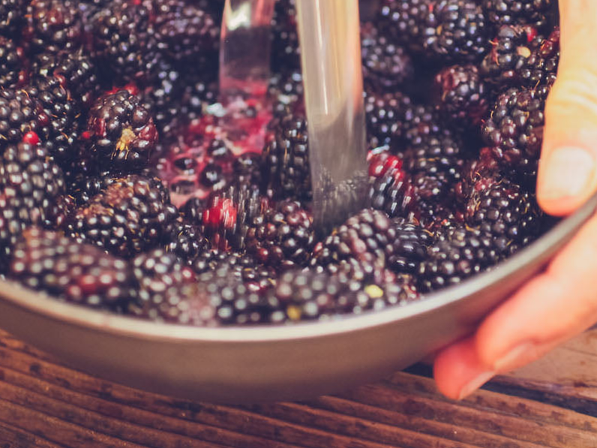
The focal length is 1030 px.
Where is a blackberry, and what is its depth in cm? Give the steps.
Location: (70, 270)
Edges: (12, 251), (132, 290)
Size in the image = sqrt((132 - 12)^2 + (290 - 251)^2) = 126 px
Actual size ≈ 3.3 cm
Distance from the camera = focal length * actual size / size in the image = 1030 * 3.3 / 126 = 27.0 cm
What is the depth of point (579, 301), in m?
0.27
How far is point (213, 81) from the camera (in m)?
0.40
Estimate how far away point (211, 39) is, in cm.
38.9
